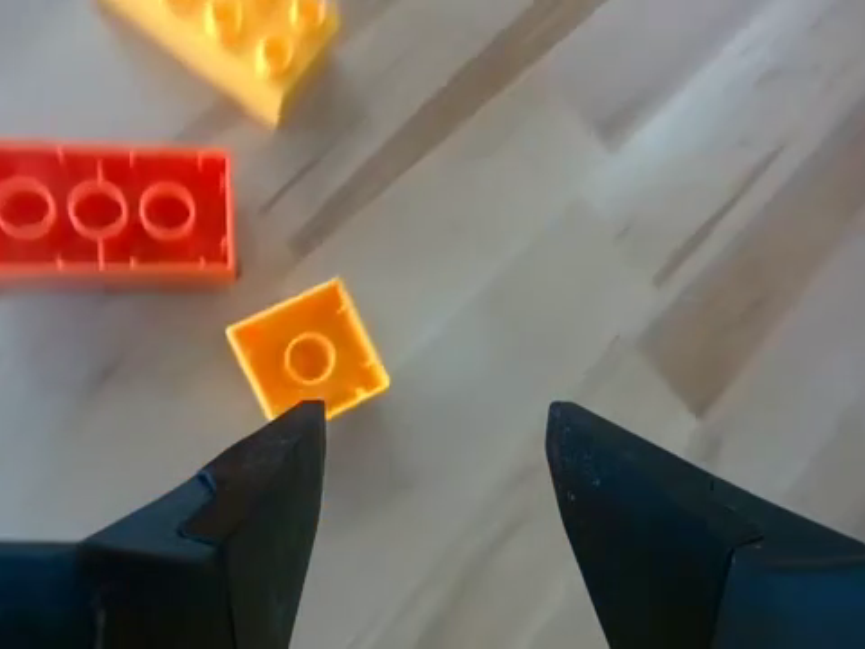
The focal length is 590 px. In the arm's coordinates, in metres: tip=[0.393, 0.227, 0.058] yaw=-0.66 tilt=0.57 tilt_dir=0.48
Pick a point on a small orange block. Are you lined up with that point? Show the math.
Small orange block: at (309, 354)
Going straight down, the gripper lands at: (368, 429)
Offset right in the picture: about -0.021 m
Offset up in the picture: about 0.019 m
Picture right, in the arm's axes = (cos(yaw), sin(yaw)) = (cos(-0.66), sin(-0.66)) = (0.790, -0.613)
Picture up, in the arm's axes = (-sin(yaw), cos(yaw)) = (0.613, 0.790)
Move = offset right * picture right + offset up * picture up = -0.021 * (0.790, -0.613) + 0.019 * (0.613, 0.790) = (-0.005, 0.028) m
New position = tip + move = (0.393, 0.227) + (-0.005, 0.028) = (0.388, 0.255) m
Length of the move = sqrt((-0.005)^2 + 0.028^2) = 0.028 m
Lined up (within 0.02 m)? 0.028 >= 0.02, so no
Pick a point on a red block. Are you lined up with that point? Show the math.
Red block: at (89, 210)
Going straight down, the gripper lands at: (368, 429)
Offset right in the picture: about -0.077 m
Offset up in the picture: about 0.053 m
Picture right, in the arm's axes = (cos(yaw), sin(yaw)) = (cos(-0.66), sin(-0.66)) = (0.790, -0.613)
Picture up, in the arm's axes = (-sin(yaw), cos(yaw)) = (0.613, 0.790)
Move = offset right * picture right + offset up * picture up = -0.077 * (0.790, -0.613) + 0.053 * (0.613, 0.790) = (-0.028, 0.089) m
New position = tip + move = (0.393, 0.227) + (-0.028, 0.089) = (0.365, 0.316) m
Length of the move = sqrt((-0.028)^2 + 0.089^2) = 0.093 m
Lined up (within 0.02 m)? 0.093 >= 0.02, so no
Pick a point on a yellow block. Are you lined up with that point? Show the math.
Yellow block: at (236, 38)
Going straight down, the gripper lands at: (368, 429)
Offset right in the picture: about -0.043 m
Offset up in the picture: about 0.106 m
Picture right, in the arm's axes = (cos(yaw), sin(yaw)) = (cos(-0.66), sin(-0.66)) = (0.790, -0.613)
Picture up, in the arm's axes = (-sin(yaw), cos(yaw)) = (0.613, 0.790)
Move = offset right * picture right + offset up * picture up = -0.043 * (0.790, -0.613) + 0.106 * (0.613, 0.790) = (0.031, 0.110) m
New position = tip + move = (0.393, 0.227) + (0.031, 0.110) = (0.424, 0.337) m
Length of the move = sqrt(0.031^2 + 0.110^2) = 0.114 m
Lined up (within 0.02 m)? 0.114 >= 0.02, so no
